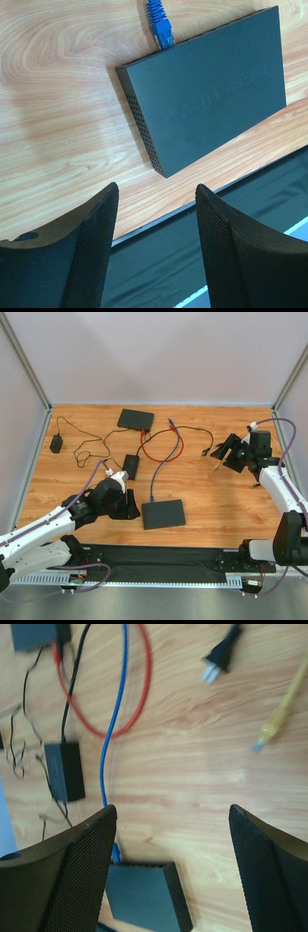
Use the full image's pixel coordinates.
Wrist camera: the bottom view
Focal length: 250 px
In the approach direction, what's the distance between the fingertips and the black power plug at pixel 222,653 (mm)?
151

Approach-axis distance from fingertips to the power brick at pixel 65,772, please. Measure in mm.
198

